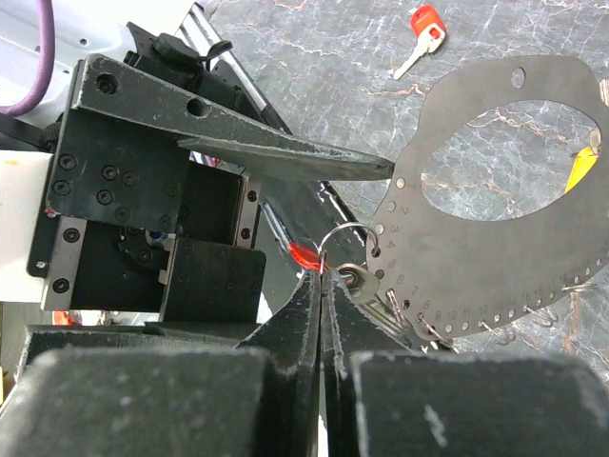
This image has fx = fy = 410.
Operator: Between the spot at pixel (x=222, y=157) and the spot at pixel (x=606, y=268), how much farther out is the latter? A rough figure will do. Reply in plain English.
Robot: The depth of the spot at pixel (x=606, y=268) exceeds that of the spot at pixel (x=222, y=157) by 40 millimeters.
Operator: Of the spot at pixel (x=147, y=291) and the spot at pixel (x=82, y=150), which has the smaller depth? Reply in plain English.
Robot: Comparing the spot at pixel (x=147, y=291) and the spot at pixel (x=82, y=150), the smaller distance from the camera belongs to the spot at pixel (x=82, y=150).
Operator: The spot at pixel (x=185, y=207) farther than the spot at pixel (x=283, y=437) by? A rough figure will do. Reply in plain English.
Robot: The additional distance from the camera to the spot at pixel (x=185, y=207), beyond the spot at pixel (x=283, y=437), is 146 millimeters.
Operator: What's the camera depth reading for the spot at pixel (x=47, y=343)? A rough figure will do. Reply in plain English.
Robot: The spot at pixel (x=47, y=343) appears at a camera distance of 146 millimeters.
